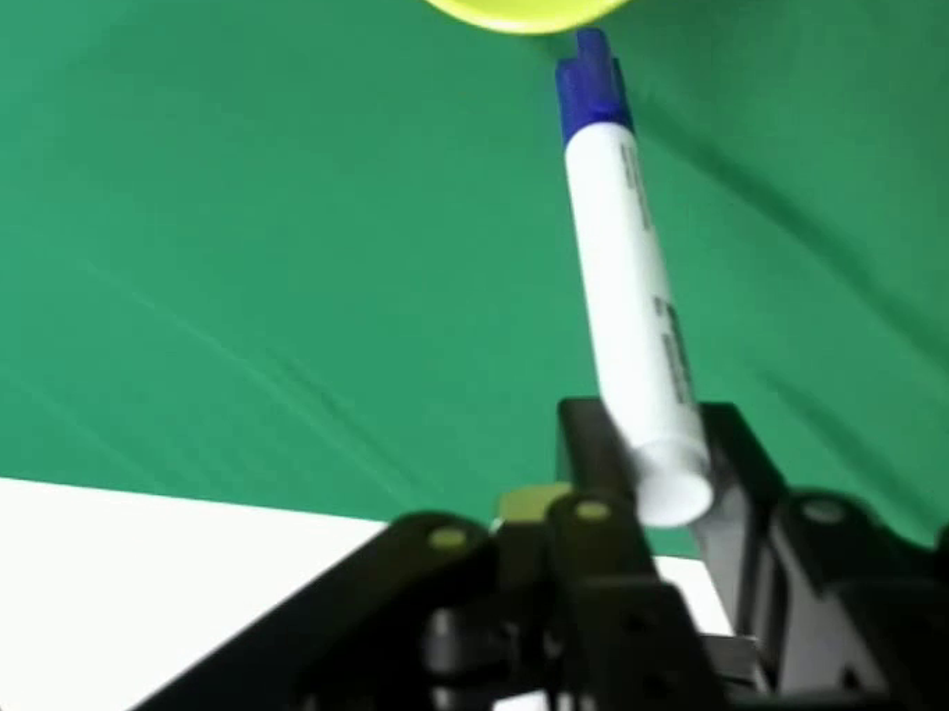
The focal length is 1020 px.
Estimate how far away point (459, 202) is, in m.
0.408
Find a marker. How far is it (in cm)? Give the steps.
Location: (636, 338)
Endpoints: (584, 288), (664, 269)
Size in the image = √((664 − 584)² + (288 − 269)²) = 82 px
Physical size ≈ 1.4 cm
Depth = focal length × physical size ÷ size in the image = 1020 × 1.4 ÷ 82 = 17.4 cm
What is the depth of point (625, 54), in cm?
35.3
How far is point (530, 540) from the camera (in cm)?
12.9
